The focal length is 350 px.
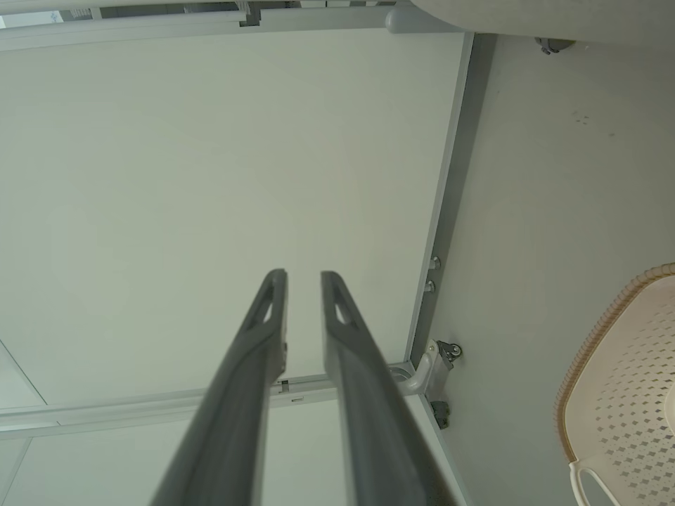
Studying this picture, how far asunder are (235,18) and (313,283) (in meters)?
0.622

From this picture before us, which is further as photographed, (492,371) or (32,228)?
(492,371)

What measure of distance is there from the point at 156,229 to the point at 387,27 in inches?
24.97

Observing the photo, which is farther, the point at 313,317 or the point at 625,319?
the point at 313,317

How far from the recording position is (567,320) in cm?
63.5

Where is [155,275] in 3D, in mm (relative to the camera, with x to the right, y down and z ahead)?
(-456, 56, 810)

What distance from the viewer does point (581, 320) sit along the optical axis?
23.86 inches

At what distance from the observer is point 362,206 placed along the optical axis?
84.0cm

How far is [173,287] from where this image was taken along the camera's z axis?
2.754ft

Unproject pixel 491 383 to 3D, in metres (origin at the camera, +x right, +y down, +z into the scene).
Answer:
(0.361, 0.309, 0.863)

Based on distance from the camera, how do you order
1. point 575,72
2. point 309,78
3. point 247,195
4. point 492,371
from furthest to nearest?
point 492,371, point 247,195, point 309,78, point 575,72

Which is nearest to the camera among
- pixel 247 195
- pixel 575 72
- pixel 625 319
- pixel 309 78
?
pixel 625 319

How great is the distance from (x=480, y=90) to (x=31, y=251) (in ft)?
3.532

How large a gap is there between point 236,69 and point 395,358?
3.145 feet

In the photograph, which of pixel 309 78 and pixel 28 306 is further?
pixel 28 306

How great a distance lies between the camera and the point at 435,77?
0.717m

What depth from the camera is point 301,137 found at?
0.720 metres

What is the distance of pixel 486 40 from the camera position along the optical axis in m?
0.731

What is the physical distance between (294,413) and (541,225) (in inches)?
30.30

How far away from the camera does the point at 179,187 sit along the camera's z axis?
71.3 cm

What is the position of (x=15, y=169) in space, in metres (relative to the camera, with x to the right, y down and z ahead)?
(-0.657, -0.172, 0.611)

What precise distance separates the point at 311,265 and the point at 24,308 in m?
0.751

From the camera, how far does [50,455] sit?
83.2 cm
